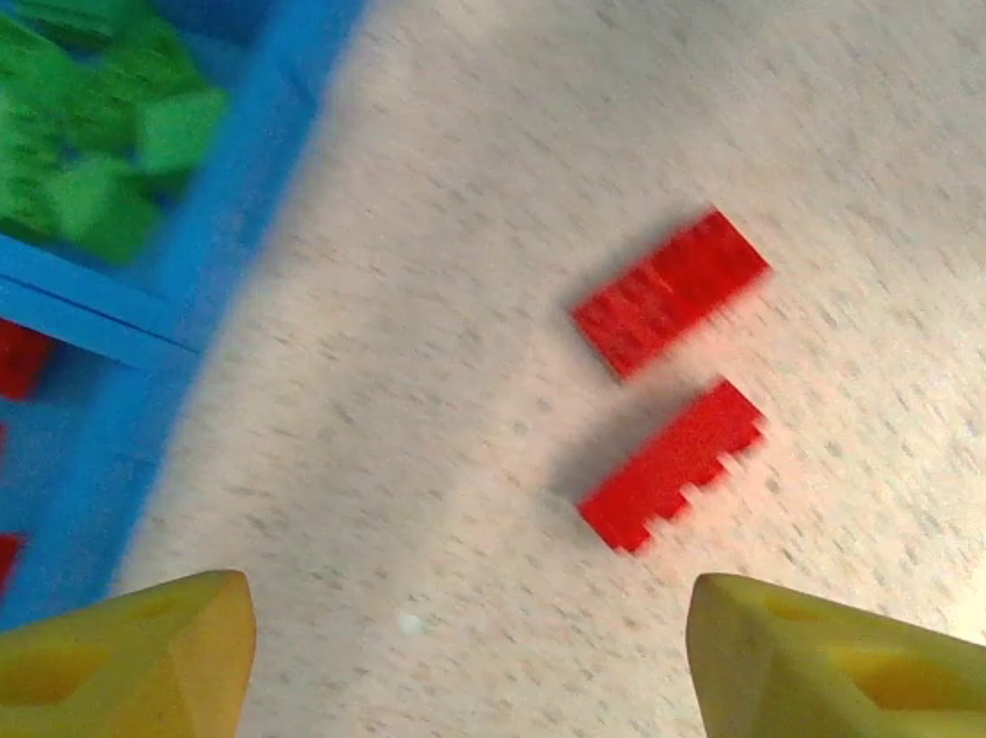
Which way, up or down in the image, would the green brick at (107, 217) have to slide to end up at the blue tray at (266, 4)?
up
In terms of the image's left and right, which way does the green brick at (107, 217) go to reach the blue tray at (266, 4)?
right
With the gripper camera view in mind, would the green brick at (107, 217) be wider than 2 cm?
yes
